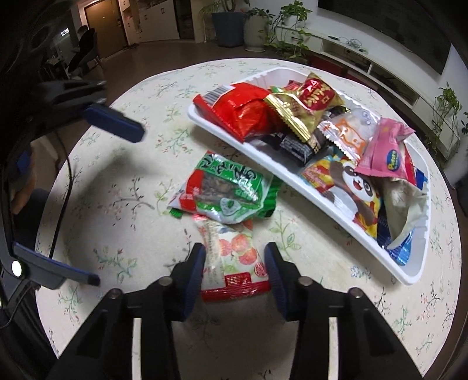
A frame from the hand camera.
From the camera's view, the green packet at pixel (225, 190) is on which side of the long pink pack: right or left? Left
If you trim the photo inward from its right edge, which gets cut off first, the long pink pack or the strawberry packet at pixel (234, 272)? The long pink pack
